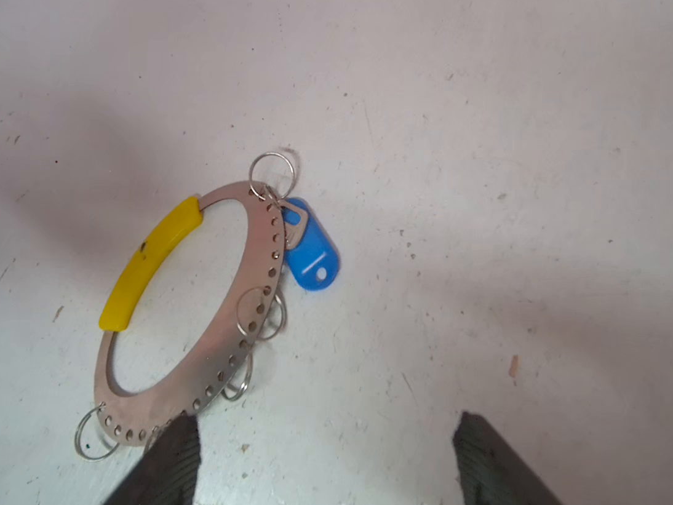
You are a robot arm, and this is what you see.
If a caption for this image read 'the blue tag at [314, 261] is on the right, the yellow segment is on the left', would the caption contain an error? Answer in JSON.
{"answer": "no"}
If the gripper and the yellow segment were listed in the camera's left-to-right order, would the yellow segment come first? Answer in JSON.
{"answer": "yes"}
